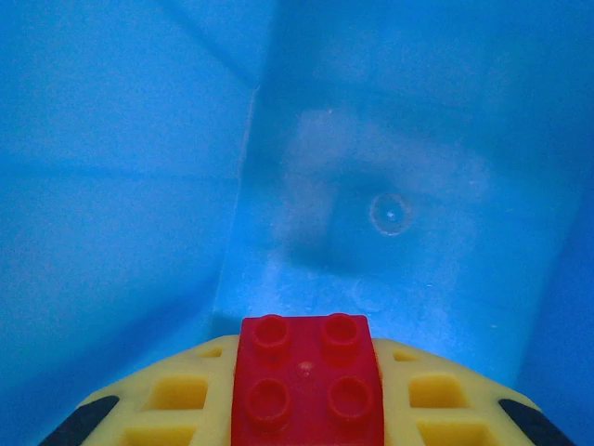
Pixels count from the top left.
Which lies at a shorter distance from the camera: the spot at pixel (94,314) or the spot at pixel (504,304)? the spot at pixel (94,314)
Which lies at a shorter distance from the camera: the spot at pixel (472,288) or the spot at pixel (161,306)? the spot at pixel (161,306)
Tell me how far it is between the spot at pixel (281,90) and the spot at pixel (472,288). 10.7 cm
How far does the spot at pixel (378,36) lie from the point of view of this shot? 13.6 cm
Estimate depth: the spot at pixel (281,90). 14.2 cm
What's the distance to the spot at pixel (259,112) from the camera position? 14.4 cm
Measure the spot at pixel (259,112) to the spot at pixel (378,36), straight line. 5.3 cm
